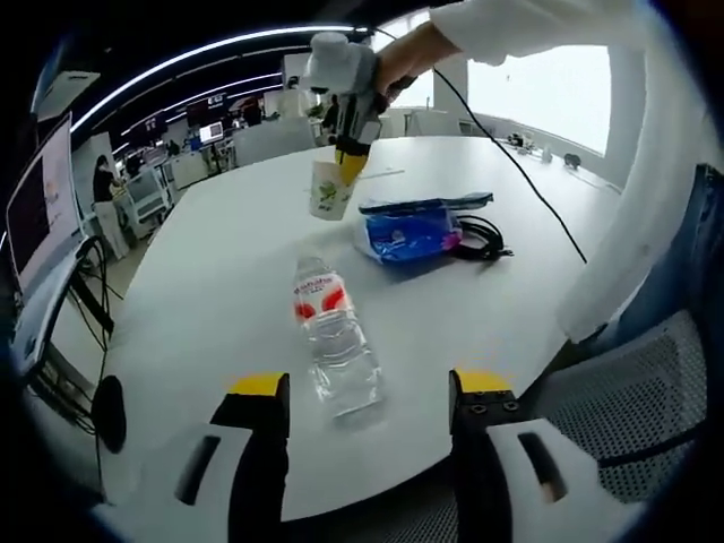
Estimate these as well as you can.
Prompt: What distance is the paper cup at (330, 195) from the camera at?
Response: 32.1 cm.

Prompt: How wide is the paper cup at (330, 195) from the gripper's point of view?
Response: 5.7 cm.

